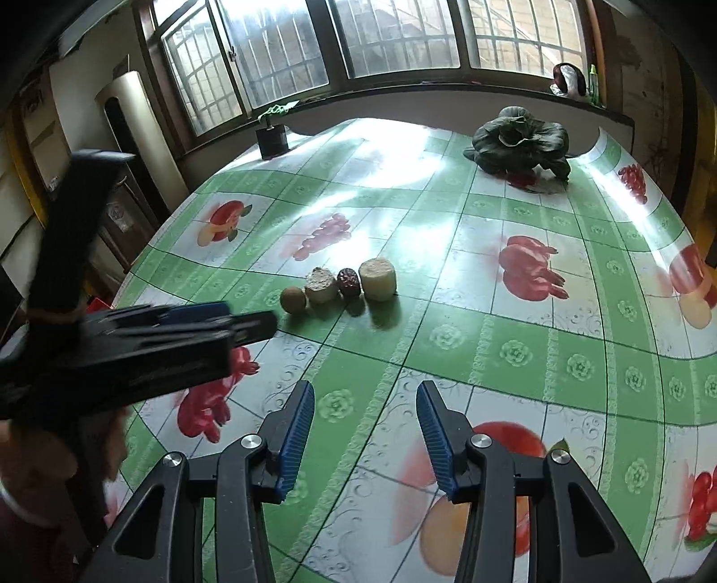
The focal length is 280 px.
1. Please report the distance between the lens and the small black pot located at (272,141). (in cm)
43.4 centimeters
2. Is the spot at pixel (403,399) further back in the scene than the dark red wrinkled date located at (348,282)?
no
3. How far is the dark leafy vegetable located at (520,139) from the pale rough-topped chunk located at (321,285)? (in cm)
36.5 centimeters
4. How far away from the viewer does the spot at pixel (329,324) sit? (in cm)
21.1 centimeters
